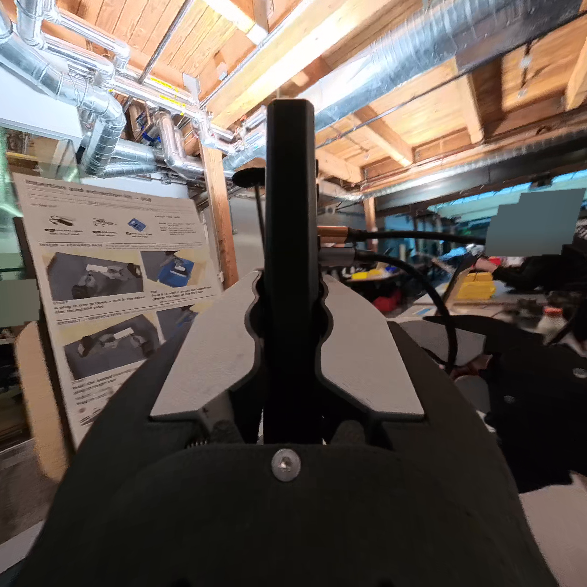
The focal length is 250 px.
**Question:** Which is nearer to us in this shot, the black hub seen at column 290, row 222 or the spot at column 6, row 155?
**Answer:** the black hub seen at column 290, row 222

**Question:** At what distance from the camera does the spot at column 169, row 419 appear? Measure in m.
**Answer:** around 0.062 meters

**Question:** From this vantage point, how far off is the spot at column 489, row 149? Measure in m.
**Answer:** around 4.819 meters

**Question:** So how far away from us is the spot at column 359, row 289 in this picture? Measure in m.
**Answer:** around 4.973 meters

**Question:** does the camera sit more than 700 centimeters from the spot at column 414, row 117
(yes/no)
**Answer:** no

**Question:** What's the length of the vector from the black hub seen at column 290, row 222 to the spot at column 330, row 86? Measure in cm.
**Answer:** around 296.5 centimeters

